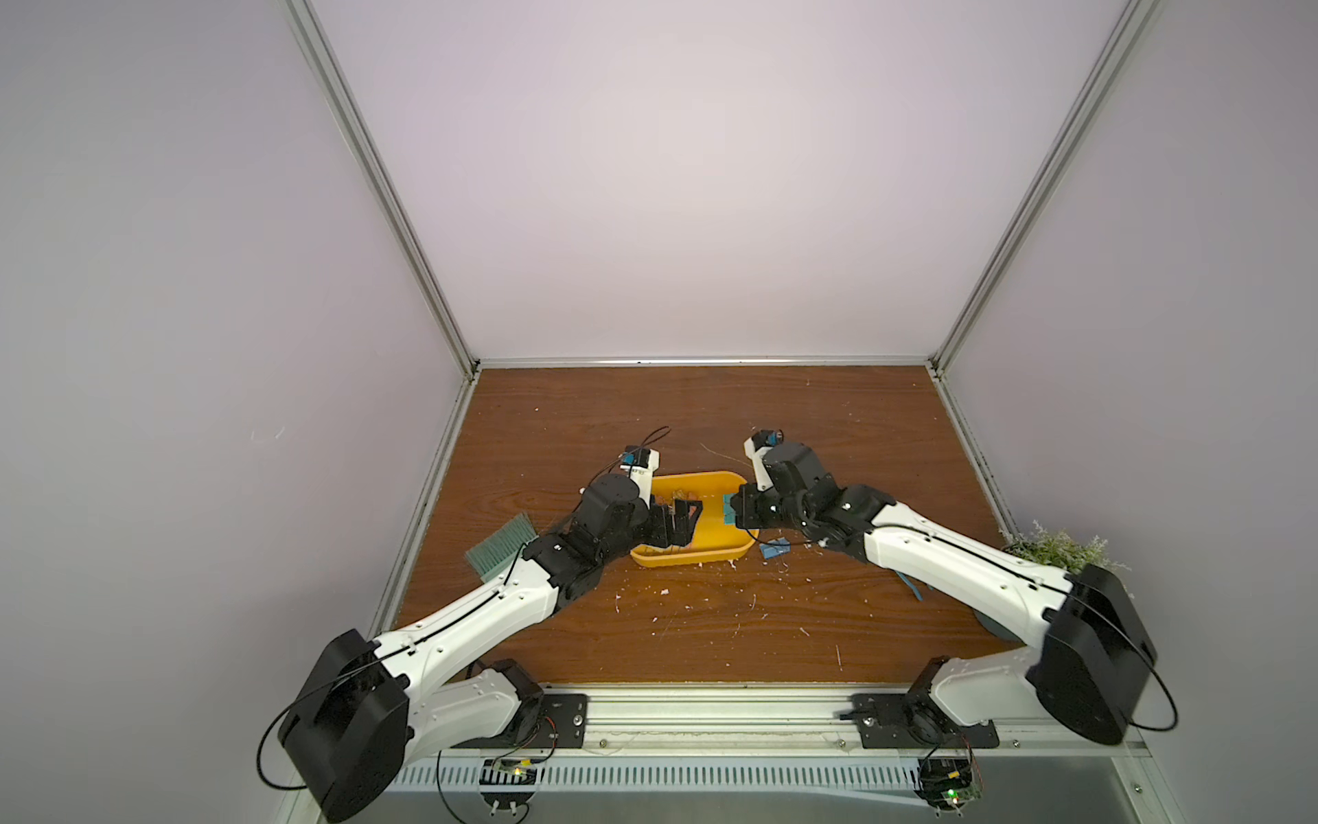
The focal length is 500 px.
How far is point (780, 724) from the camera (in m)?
0.75
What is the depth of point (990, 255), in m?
1.03
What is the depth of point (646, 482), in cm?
73.0
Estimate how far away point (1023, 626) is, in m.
0.44
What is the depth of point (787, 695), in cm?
77.8
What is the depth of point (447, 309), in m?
1.14
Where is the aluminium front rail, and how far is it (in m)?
(719, 720), 0.759 m
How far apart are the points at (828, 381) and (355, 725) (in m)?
1.06
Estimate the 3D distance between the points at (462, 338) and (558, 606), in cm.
84.3
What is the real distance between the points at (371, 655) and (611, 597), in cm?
47.8
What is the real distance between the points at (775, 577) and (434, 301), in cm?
91.6
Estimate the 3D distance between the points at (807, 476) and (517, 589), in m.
0.36
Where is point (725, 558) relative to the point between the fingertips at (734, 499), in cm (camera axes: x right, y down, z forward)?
-0.8, 12.1, 7.4
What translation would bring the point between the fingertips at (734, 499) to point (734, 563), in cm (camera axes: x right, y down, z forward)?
0.9, 13.1, 7.9
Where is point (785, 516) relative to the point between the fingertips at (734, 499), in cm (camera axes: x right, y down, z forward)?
5.2, -0.5, -15.4
